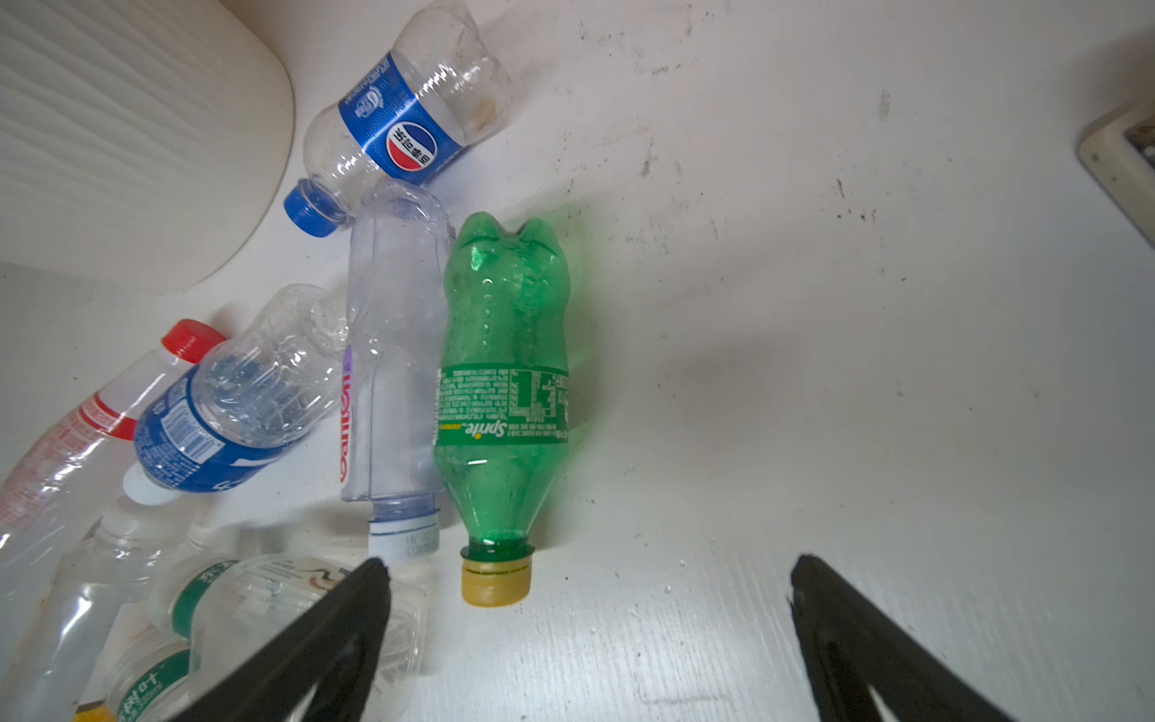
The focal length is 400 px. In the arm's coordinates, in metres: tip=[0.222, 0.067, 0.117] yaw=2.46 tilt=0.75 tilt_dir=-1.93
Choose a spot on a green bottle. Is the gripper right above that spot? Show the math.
Green bottle: at (506, 387)
Spot straight below the gripper: (651, 516)
Gap right in the picture ≈ -0.049 m
Gap up in the picture ≈ 0.052 m
Picture right, in the arm's axes = (cos(yaw), sin(yaw)) = (cos(2.46), sin(2.46)) = (-0.777, 0.630)
Picture up, in the arm's axes = (-sin(yaw), cos(yaw)) = (-0.630, -0.777)
Move = gap right × picture right + gap up × picture up = -0.049 × (-0.777, 0.630) + 0.052 × (-0.630, -0.777) = (0.005, -0.071) m
New position = tip + move = (0.222, 0.067) + (0.005, -0.071) = (0.227, -0.004) m
Length of the move = √(0.005² + (-0.071)²) = 0.071 m
Lined up (within 0.02 m)? 0.071 ≥ 0.02, so no
